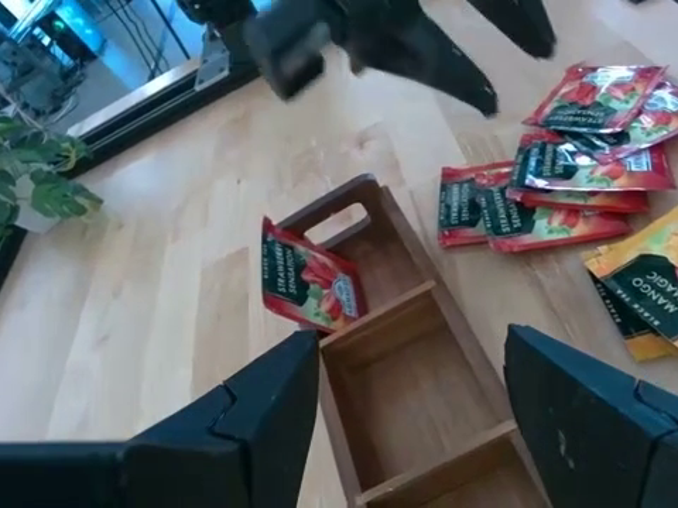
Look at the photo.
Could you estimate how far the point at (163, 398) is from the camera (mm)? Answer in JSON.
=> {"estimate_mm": 327}
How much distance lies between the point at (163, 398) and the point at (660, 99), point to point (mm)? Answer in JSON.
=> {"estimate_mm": 380}
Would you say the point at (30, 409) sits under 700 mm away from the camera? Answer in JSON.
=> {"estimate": true}
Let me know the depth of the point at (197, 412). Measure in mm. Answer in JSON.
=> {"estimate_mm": 67}
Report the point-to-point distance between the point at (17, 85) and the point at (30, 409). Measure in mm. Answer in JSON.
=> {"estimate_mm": 4575}
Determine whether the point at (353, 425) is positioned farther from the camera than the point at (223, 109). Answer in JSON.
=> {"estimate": false}
